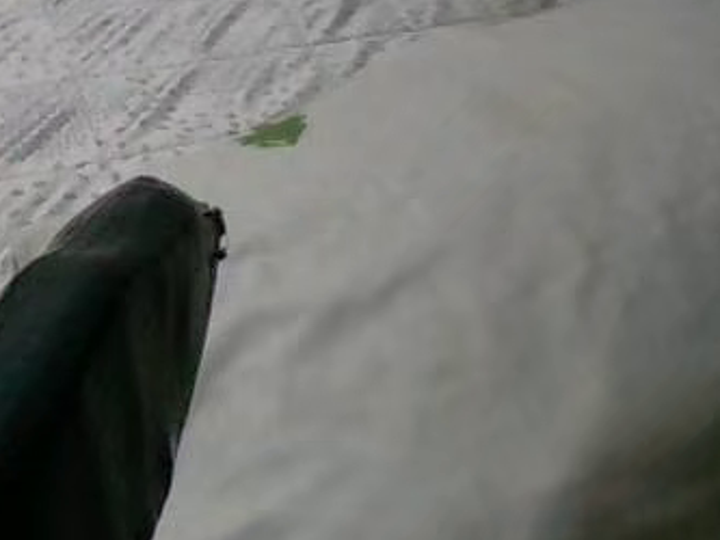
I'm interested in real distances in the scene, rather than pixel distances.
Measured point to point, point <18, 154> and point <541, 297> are 42.0 cm apart.
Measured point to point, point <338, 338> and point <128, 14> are 51.3 cm apart.
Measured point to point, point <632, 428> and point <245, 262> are 16.9 cm apart.
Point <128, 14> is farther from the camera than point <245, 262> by 37.9 cm.
